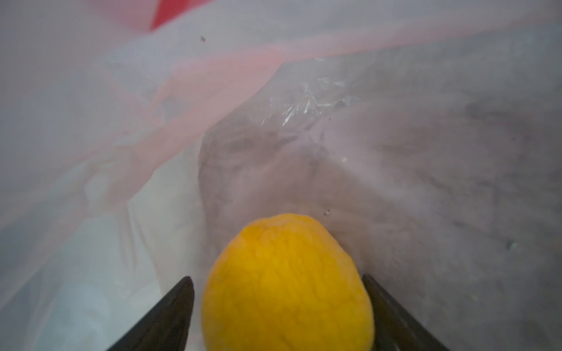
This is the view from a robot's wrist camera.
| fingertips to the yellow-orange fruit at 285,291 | 3.1cm |
